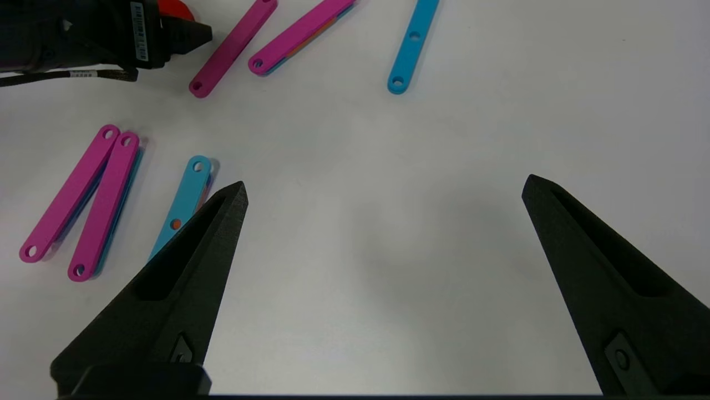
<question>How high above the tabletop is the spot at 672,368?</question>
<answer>Its height is 8 inches.</answer>
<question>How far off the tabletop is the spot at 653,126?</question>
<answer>It's 0 inches up.</answer>
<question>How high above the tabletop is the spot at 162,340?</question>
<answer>Its height is 8 inches.</answer>
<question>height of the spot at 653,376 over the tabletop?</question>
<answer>It's 8 inches up.</answer>
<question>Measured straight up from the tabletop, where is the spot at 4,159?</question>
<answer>It's 0 inches up.</answer>
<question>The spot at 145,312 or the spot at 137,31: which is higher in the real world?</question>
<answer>It's the spot at 145,312.</answer>
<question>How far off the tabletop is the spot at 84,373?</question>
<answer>Its height is 8 inches.</answer>
